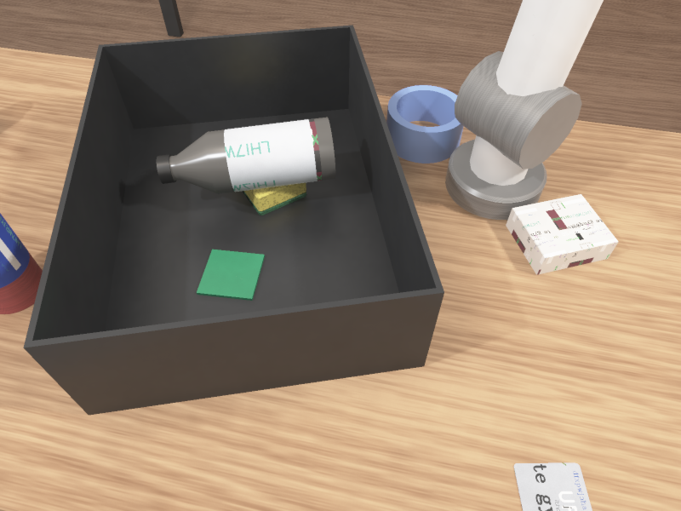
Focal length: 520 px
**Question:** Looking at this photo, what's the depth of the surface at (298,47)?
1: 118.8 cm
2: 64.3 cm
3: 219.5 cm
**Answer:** 2: 64.3 cm

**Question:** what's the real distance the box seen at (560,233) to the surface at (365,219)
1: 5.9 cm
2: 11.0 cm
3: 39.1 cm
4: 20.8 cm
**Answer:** 4: 20.8 cm

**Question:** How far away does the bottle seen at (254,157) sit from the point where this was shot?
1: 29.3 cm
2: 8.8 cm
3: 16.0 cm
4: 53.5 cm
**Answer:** 4: 53.5 cm

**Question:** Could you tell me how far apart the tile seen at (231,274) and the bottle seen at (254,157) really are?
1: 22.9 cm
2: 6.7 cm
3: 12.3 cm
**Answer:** 3: 12.3 cm

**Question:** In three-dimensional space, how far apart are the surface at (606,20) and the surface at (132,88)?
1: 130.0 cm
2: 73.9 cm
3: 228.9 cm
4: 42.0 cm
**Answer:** 3: 228.9 cm

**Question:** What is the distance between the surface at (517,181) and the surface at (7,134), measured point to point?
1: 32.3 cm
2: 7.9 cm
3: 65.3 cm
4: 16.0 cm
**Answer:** 3: 65.3 cm

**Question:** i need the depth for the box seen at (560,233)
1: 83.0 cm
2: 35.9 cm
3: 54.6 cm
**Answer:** 3: 54.6 cm

